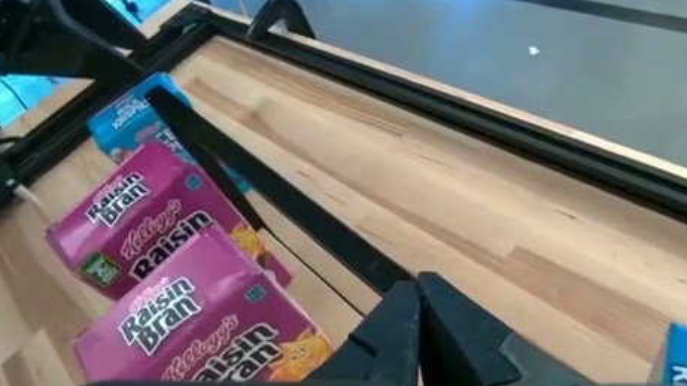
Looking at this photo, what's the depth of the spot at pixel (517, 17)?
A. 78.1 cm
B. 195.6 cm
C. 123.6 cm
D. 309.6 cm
B
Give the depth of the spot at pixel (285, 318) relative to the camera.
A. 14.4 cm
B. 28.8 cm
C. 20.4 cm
C
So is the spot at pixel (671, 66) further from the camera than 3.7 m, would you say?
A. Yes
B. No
B
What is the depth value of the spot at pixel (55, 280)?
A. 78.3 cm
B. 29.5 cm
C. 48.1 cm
C
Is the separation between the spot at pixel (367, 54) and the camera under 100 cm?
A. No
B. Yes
A
